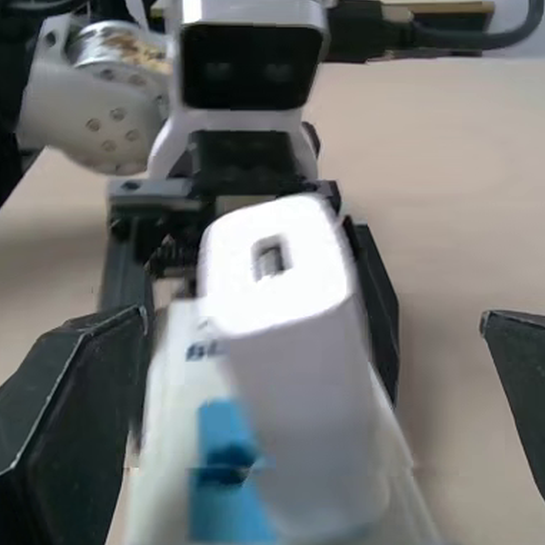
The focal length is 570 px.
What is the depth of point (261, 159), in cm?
18.6
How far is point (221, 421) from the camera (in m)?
0.13
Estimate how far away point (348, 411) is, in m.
0.10
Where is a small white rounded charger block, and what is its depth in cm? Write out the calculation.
Position in the image: (278, 271)
Edge pixels: (262, 204), (321, 541)
Size in the image = √((321 - 262)² + (541 - 204)²) = 342 px
Actual size ≈ 6.9 cm
Depth = focal length · actual size / size in the image = 570 · 6.9 / 342 = 11.5 cm
